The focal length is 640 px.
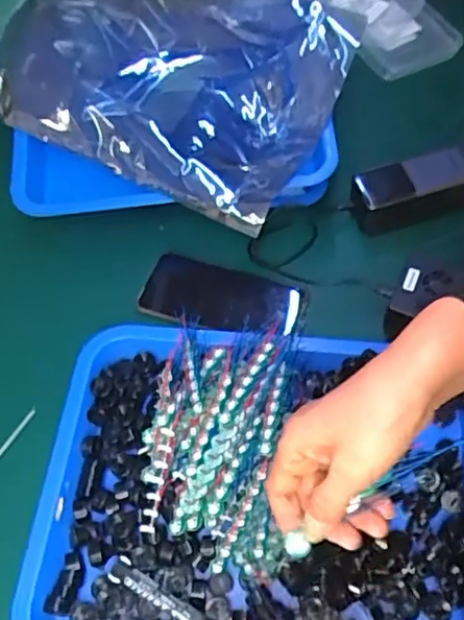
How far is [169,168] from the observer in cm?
65.0

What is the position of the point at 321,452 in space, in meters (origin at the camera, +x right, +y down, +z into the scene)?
(0.052, 0.083, 0.363)

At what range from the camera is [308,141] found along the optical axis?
0.68 meters

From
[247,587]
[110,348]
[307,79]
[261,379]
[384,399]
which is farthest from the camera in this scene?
[307,79]

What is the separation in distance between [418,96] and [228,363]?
0.49 metres

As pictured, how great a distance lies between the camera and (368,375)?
36.9cm

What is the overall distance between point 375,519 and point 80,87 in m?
0.52

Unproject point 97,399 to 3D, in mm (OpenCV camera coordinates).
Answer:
(-122, 83, 592)

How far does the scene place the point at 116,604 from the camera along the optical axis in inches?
19.95

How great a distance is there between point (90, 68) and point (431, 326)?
53.2 centimetres

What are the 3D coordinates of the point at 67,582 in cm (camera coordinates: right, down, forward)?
(-13.3, 22.1, 51.1)

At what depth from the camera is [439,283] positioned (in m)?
0.61

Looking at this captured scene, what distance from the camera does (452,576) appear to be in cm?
48.7

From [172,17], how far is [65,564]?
22.41 inches

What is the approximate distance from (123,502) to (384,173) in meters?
0.43

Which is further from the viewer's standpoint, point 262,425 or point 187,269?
point 187,269

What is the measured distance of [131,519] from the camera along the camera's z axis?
530 millimetres

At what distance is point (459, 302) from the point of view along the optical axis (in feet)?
1.19

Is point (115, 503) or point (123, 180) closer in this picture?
point (115, 503)

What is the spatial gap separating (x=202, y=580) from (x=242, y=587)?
0.03 metres

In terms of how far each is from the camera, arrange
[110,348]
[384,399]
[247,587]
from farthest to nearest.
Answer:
[110,348] → [247,587] → [384,399]

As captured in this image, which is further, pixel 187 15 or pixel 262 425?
pixel 187 15

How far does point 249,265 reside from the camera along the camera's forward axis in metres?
0.68
